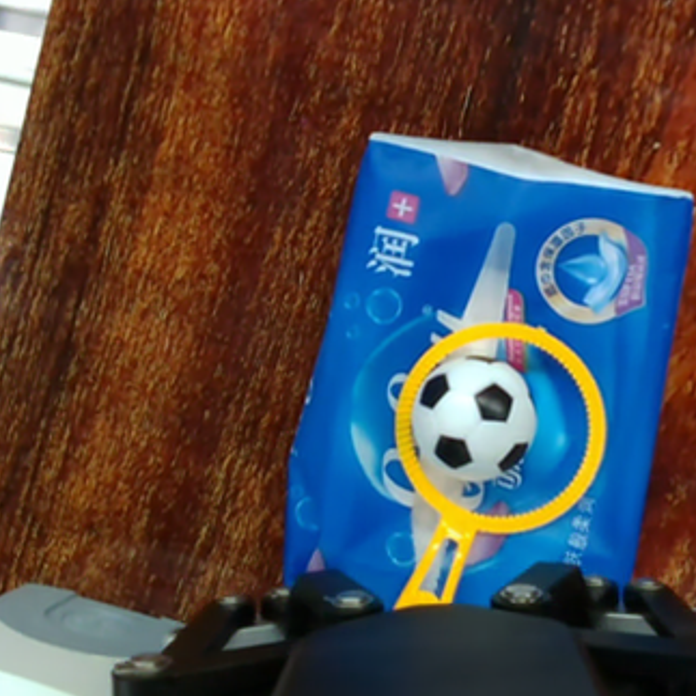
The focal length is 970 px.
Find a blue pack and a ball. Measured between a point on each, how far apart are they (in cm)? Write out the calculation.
Blue pack: pixel (500, 235), depth: about 27.7 cm
Ball: pixel (475, 408), depth: about 26.2 cm
Offset across the image: about 4.9 cm
Depth offset = 27.7 - 26.2 = 1.5 cm
Distance = sqrt(offset across the image^2 + depth offset^2) = sqrt(4.9^2 + 1.5^2) = 5.1 cm
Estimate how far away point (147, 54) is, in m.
0.328
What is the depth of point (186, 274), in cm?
32.7
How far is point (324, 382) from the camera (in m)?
0.279
